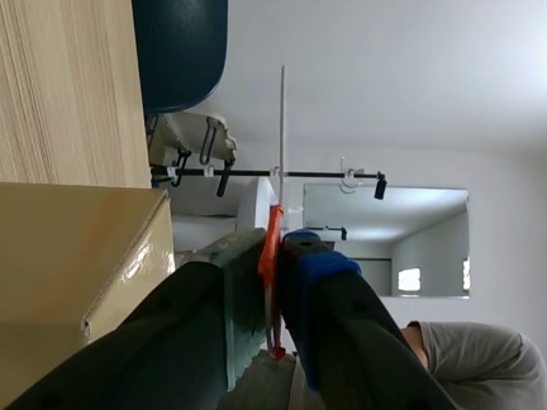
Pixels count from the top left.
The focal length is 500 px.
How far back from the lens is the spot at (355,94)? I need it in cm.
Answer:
roughly 206.2 centimetres
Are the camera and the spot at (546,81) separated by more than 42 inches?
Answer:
yes
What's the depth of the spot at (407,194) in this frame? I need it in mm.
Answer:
roughly 2662 millimetres
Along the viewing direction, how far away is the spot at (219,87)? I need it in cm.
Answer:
roughly 207.4 centimetres
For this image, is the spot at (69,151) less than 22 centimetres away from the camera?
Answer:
no
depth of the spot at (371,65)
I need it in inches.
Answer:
roughly 71.7 inches
